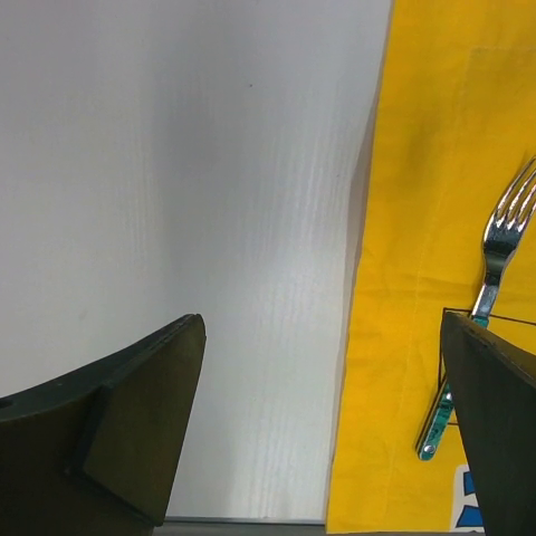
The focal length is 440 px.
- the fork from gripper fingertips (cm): 16.1
